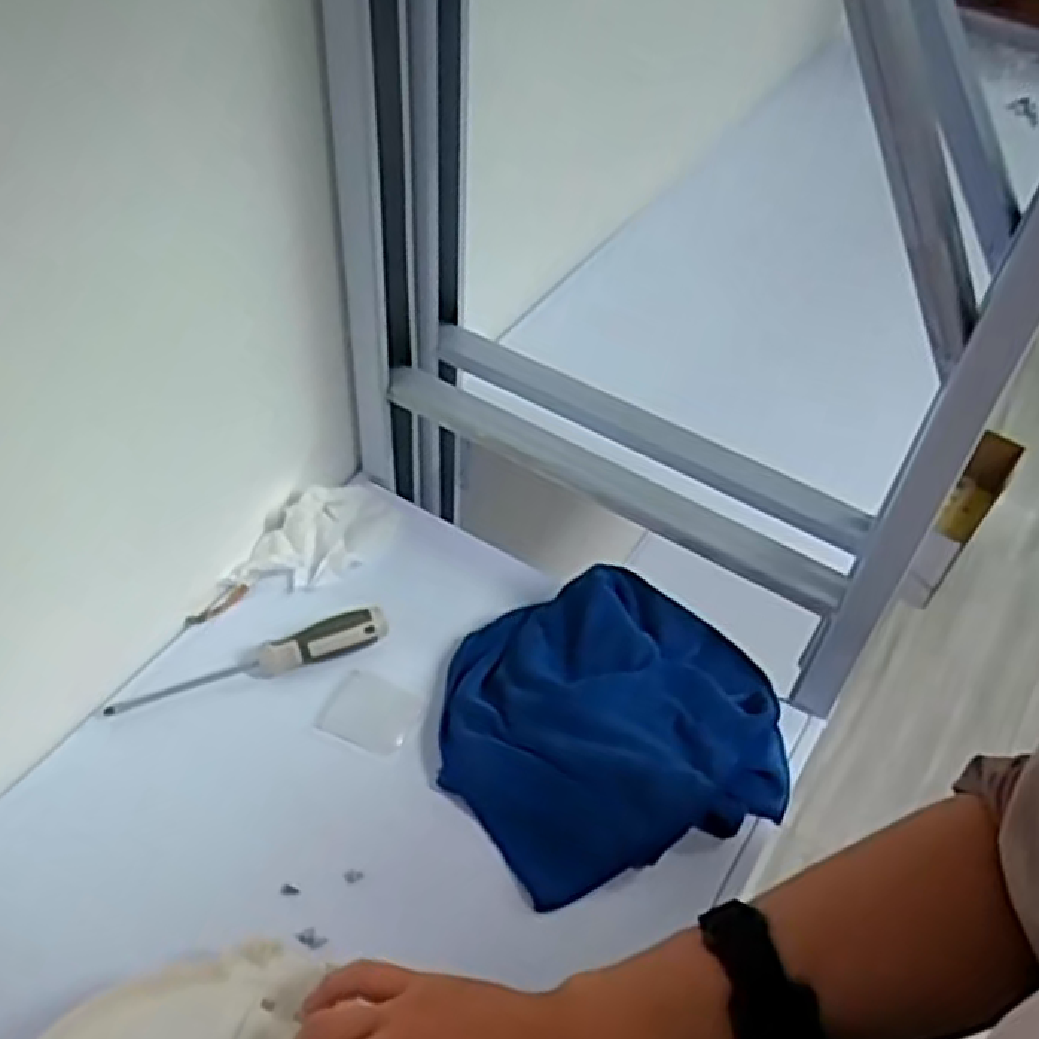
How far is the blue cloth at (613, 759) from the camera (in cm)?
64.2
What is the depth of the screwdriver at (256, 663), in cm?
66.5
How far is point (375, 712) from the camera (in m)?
0.659
